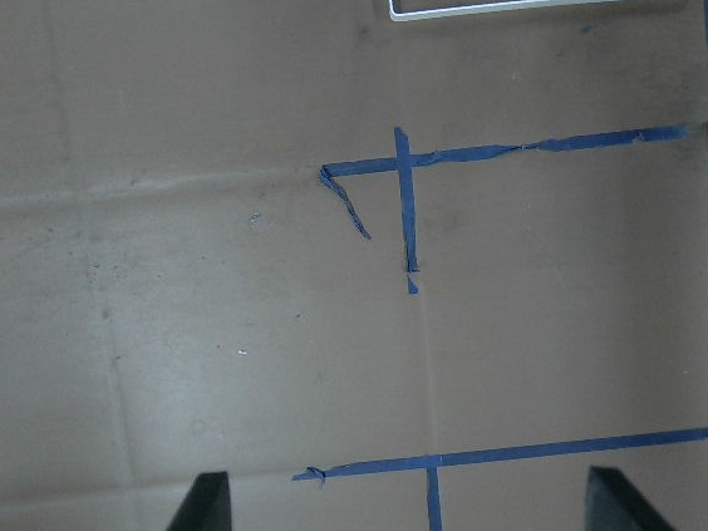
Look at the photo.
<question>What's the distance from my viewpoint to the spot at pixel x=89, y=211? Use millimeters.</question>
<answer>Approximately 451 mm</answer>
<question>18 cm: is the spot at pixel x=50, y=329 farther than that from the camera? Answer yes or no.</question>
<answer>Yes</answer>
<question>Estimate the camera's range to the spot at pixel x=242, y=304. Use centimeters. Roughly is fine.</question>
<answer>Approximately 46 cm</answer>
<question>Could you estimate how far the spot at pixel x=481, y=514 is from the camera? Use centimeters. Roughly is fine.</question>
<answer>Approximately 47 cm</answer>
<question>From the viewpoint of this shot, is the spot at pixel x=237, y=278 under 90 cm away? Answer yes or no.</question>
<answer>Yes</answer>
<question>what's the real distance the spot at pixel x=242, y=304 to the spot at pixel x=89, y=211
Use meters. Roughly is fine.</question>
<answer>Approximately 0.14 m</answer>
